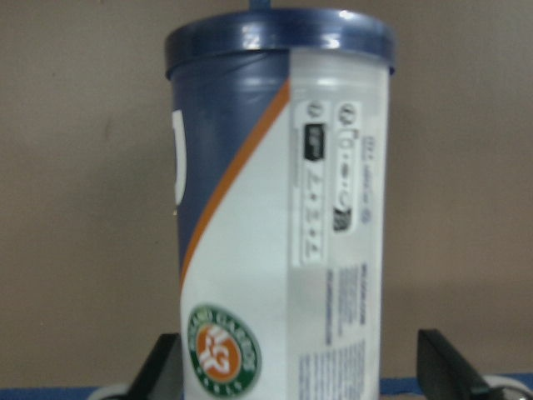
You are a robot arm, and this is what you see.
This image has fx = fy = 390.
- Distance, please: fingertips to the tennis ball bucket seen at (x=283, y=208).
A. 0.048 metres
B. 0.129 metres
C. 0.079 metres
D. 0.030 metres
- C
